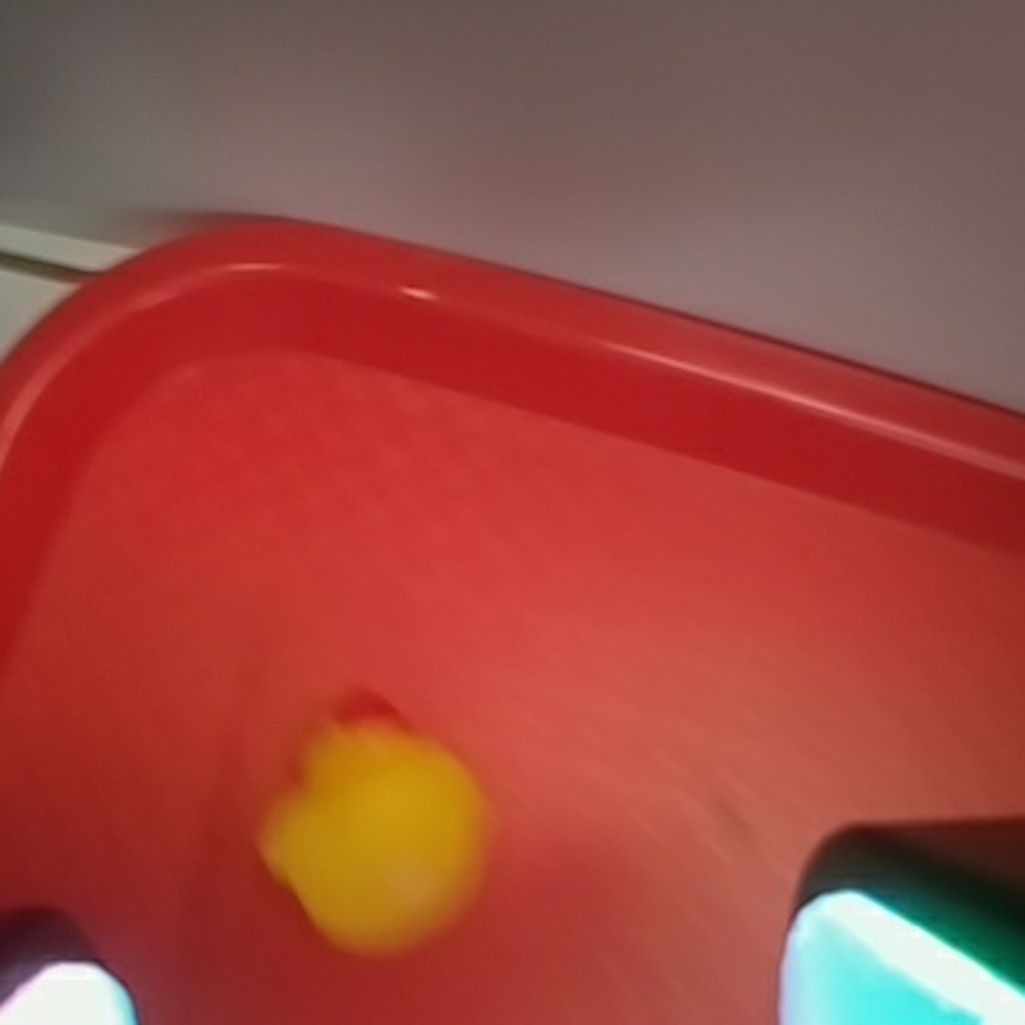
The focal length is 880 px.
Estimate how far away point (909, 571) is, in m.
0.163
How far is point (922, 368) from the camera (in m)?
0.156
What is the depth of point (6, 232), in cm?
18.9
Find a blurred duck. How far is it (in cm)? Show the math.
Location: (371, 831)
Opposite edges: (311, 923), (443, 745)
Size in the image = √((443 − 311)² + (923 − 745)²) = 222 px
Physical size ≈ 3.4 cm
Distance = focal length × physical size ÷ size in the image = 880 × 3.4 ÷ 222 = 13.5 cm
